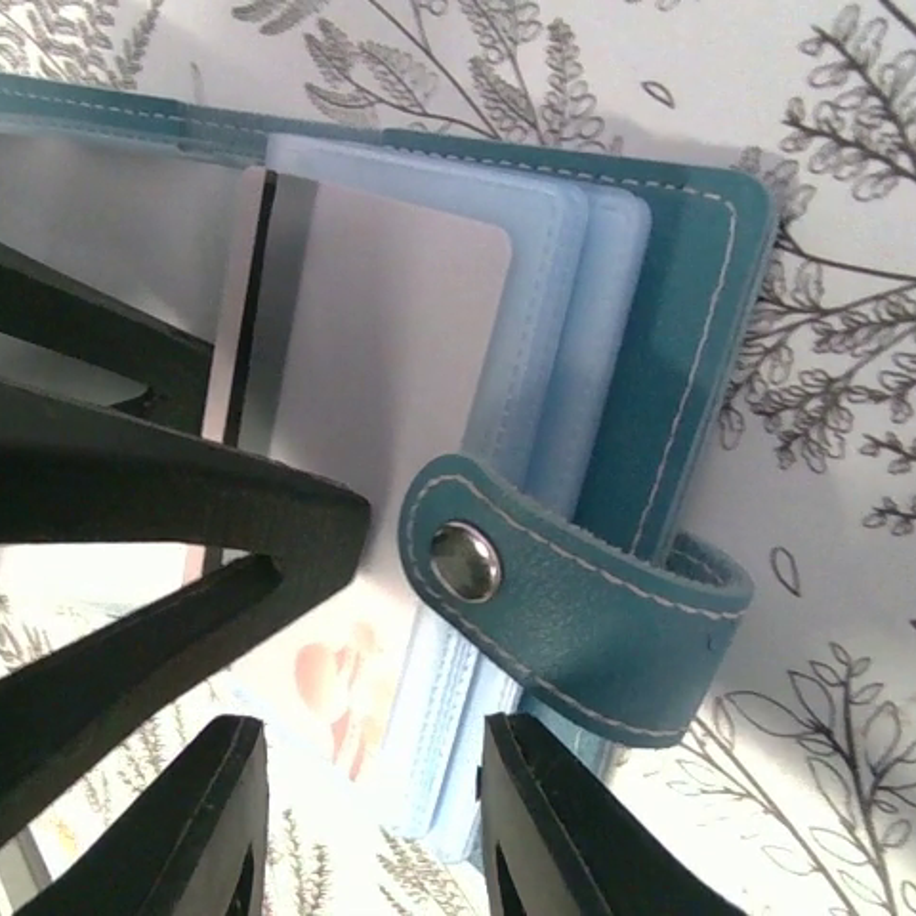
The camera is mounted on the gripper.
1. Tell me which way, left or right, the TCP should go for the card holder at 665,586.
right
